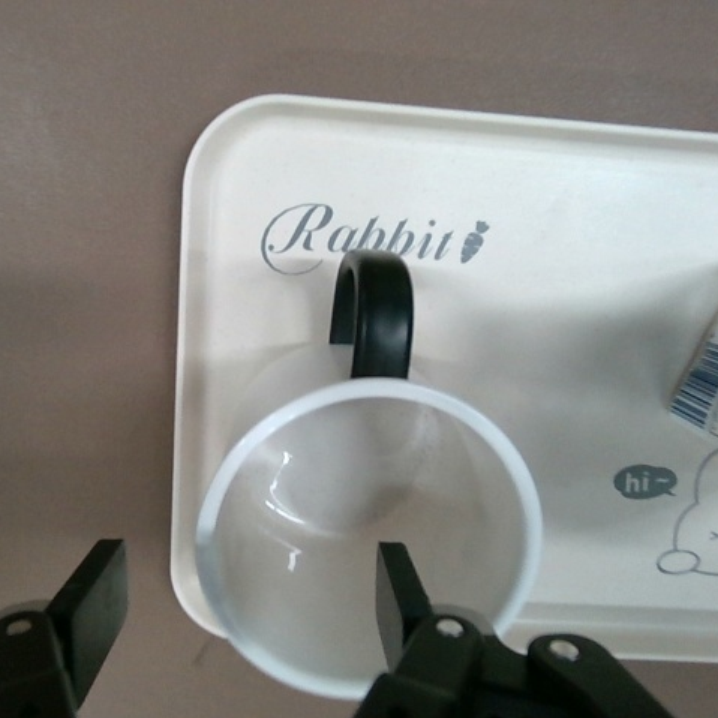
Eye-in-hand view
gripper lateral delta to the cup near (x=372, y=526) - right: 2 inches
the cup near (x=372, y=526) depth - 10 inches
